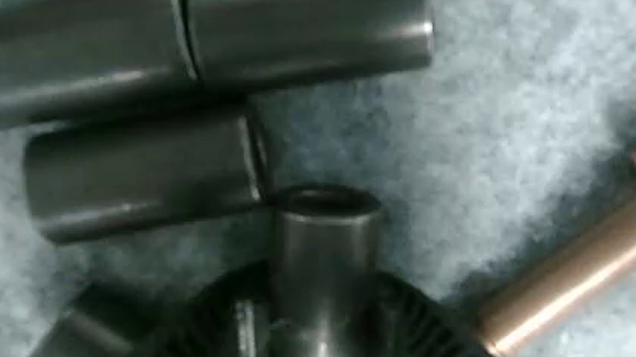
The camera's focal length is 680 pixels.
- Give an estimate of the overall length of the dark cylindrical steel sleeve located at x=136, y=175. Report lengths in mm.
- about 34 mm
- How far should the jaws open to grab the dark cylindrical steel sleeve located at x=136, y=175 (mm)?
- about 15 mm
